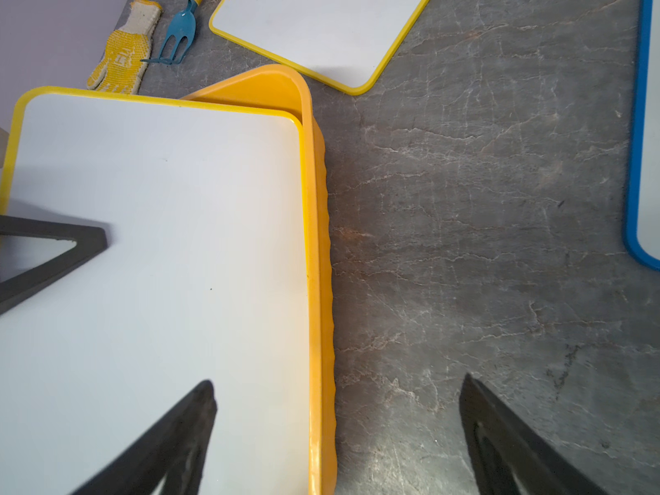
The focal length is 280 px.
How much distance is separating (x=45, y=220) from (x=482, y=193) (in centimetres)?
30.3

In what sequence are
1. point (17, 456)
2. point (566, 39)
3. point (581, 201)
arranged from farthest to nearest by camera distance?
1. point (566, 39)
2. point (581, 201)
3. point (17, 456)

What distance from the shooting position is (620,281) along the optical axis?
18.0 cm

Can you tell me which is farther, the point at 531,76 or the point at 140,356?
the point at 531,76

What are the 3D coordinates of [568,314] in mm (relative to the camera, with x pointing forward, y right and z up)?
(186, 162, -43)

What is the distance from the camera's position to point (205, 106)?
0.732 ft

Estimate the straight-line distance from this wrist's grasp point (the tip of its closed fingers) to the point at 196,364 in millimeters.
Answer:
132

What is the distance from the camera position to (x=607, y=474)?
163 mm

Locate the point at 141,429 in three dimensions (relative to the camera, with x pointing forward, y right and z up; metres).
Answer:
(0.178, -0.118, -0.106)

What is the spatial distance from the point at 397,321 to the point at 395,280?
0.031 metres

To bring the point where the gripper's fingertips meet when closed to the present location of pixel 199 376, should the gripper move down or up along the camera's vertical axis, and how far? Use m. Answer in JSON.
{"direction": "down", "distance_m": 0.031}

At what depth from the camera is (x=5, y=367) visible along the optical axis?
0.168 m

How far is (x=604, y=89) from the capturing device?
206 mm

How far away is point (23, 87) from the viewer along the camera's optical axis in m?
0.462

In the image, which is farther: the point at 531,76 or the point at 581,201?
the point at 531,76

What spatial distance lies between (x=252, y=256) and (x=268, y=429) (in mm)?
110

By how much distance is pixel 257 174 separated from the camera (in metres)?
0.221

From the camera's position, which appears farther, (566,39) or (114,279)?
(566,39)

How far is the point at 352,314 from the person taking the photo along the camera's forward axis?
0.240 m

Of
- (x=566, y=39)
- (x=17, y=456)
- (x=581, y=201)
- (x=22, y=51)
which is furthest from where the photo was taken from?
(x=22, y=51)

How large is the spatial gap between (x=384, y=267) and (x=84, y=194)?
0.227m

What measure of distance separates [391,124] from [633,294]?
21.5 cm

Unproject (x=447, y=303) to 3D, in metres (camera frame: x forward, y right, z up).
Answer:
(0.215, 0.092, -0.041)

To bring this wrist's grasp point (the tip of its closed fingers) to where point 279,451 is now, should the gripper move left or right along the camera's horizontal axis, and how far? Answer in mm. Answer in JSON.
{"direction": "left", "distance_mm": 36}

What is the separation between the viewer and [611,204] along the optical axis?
0.190 metres

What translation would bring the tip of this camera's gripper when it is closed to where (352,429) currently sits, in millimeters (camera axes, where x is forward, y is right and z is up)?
(124, 16, -84)

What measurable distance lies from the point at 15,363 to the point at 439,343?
0.273 meters
